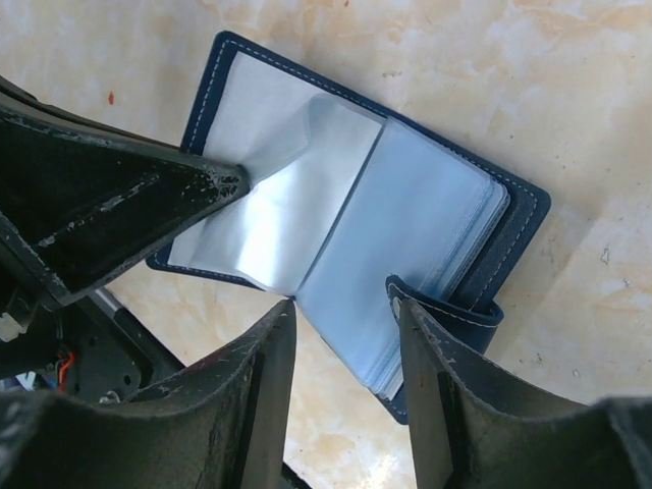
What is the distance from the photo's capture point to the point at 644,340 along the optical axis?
14.8 centimetres

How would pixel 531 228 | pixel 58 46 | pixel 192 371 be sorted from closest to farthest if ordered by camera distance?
pixel 192 371 → pixel 531 228 → pixel 58 46

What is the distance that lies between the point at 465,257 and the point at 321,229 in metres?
0.066

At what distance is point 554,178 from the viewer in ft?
0.525

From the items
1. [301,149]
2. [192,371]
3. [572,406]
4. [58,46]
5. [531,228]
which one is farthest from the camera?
[58,46]

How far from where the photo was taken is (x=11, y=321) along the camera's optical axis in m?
0.145

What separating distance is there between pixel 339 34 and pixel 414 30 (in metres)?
0.036

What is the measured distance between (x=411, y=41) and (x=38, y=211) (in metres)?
0.157

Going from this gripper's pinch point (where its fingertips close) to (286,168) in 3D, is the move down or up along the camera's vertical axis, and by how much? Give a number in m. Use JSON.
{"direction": "up", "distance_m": 0.053}

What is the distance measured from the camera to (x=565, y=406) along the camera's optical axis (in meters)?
0.063

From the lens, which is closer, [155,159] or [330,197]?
[155,159]

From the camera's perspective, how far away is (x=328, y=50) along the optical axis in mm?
206

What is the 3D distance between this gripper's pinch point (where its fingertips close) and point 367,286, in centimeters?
3.8

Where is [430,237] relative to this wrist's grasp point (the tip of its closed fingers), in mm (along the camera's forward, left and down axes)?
(20, -33, -24)

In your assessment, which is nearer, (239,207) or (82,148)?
(82,148)

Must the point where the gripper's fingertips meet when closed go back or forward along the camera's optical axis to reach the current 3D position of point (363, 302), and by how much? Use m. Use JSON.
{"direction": "forward", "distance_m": 0.037}

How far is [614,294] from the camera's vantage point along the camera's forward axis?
0.500 feet

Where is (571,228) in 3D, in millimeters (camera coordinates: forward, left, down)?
(159, -92, -6)

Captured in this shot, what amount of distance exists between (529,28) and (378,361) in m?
0.142

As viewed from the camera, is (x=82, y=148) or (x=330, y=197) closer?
(x=82, y=148)

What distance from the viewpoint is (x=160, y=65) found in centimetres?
26.4

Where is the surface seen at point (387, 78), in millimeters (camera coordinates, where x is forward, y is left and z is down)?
(192, -27, -73)

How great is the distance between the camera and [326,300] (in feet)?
0.654

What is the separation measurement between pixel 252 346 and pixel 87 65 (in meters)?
0.280

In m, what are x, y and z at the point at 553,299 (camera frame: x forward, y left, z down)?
(0.163, -0.088, 0.021)

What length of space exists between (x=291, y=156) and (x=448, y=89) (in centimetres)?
7.0

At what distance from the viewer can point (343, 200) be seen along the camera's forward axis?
0.630 ft
